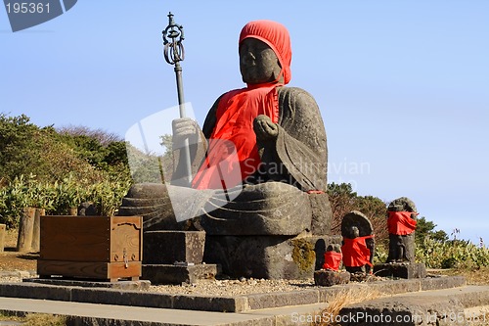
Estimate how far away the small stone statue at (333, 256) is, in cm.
950.0
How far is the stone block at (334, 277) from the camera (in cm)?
905.5
